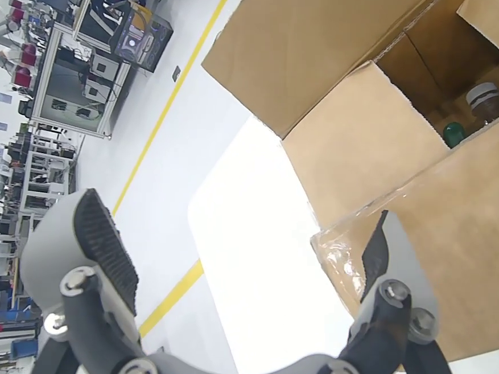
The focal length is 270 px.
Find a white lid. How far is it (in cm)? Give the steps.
Position in the image: (481, 91)
Opposite edges: (466, 100), (495, 86)
Apparent size = √((495 - 466)² + (100 - 86)²) = 32 px
Actual size ≈ 3.1 cm
Depth = focal length · actual size / apparent size = 270 · 3.1 / 32 = 26.2 cm
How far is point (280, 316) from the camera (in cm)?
47.5
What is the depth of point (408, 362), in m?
0.079
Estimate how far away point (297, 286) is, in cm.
45.7
